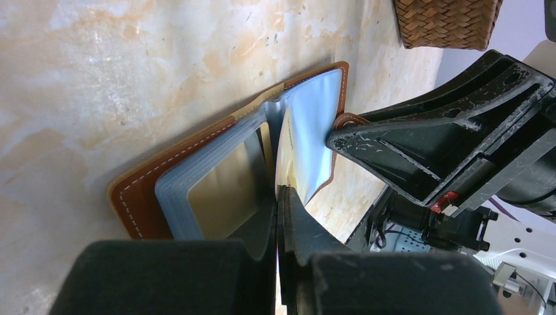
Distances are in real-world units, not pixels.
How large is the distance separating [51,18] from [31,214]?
0.172ft

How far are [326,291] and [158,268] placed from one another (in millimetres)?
20

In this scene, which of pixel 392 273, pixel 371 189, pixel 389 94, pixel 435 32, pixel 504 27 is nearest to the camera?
pixel 392 273

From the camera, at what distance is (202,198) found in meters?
0.107

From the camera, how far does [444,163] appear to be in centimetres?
18.9

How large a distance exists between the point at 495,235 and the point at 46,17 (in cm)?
50.8

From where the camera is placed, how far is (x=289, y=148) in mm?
158

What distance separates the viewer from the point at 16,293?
80mm

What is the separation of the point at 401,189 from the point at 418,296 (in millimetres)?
186

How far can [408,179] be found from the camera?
0.674ft

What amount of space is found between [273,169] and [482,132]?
0.127 metres

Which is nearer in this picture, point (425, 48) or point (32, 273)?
point (32, 273)

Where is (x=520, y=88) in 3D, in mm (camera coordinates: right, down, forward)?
(126, -36, 148)

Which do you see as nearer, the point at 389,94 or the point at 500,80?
the point at 500,80

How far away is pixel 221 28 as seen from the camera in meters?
0.112

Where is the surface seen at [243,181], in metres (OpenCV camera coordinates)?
(-0.017, 0.011, 0.127)

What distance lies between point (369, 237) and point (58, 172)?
441 mm

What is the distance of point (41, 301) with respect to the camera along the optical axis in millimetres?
87

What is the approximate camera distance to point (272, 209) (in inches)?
4.30

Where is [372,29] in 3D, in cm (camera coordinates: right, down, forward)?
(7.6, -10.8, 23.9)

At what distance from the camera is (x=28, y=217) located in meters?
0.077

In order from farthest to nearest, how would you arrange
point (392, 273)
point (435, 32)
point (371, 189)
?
point (371, 189) → point (435, 32) → point (392, 273)

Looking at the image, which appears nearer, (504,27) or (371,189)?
(371,189)
